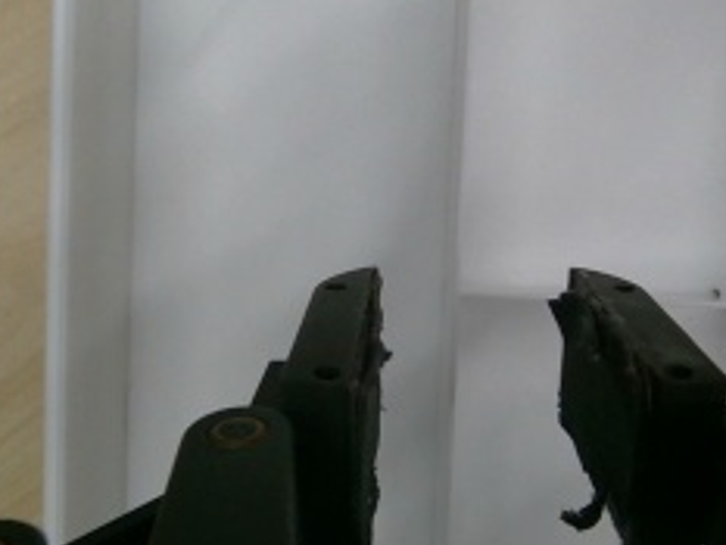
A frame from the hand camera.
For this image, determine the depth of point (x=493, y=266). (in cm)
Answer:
15.4
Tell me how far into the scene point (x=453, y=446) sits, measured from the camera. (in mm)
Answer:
155
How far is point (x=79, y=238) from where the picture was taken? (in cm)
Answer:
13.9
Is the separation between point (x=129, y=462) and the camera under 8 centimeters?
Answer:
nope
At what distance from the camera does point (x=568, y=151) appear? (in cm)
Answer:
15.3
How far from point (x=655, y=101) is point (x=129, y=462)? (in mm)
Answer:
148
